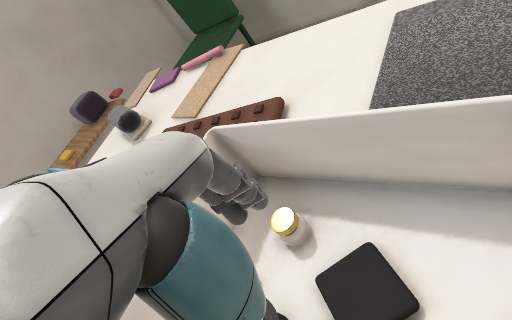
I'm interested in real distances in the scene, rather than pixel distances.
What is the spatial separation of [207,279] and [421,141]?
372 millimetres

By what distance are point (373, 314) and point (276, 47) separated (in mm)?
907

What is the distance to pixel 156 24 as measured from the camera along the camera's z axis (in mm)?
3168

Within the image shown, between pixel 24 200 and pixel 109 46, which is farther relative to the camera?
pixel 109 46

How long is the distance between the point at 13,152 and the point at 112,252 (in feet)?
9.441

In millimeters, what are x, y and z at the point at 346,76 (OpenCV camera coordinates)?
(231, -213, 737)

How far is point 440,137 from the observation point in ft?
1.176

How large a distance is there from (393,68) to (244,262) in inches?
25.72

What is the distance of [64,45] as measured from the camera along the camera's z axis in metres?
2.518

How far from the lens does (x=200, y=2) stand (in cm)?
242.9

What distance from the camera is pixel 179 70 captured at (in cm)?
148.7

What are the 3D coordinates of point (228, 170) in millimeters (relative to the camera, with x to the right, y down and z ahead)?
(-18, 7, 186)

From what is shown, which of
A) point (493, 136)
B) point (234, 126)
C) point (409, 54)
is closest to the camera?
point (493, 136)

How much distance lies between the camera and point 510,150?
0.334 meters

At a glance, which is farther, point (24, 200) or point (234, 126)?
point (234, 126)

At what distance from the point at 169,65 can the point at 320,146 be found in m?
3.196

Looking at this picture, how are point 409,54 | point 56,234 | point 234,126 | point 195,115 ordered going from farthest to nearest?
1. point 195,115
2. point 409,54
3. point 234,126
4. point 56,234

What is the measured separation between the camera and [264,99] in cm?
89.3

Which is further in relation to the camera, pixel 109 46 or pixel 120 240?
pixel 109 46

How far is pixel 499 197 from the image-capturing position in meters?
0.396

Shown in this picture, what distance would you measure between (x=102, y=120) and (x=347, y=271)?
219.5 centimetres

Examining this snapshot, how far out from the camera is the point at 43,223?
0.066 m

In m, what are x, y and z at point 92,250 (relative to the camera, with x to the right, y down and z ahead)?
(-0.040, 0.022, 0.070)
